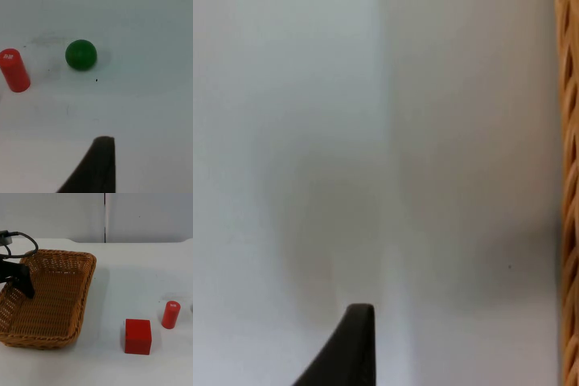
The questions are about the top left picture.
Is the green ball at column 81, row 54's width under 1.8 cm? Answer yes or no.
no
What's the z-distance of the green ball at column 81, row 54 from the camera? Answer in cm. Answer in a sentence.
The green ball at column 81, row 54 sits about 47.3 cm away.
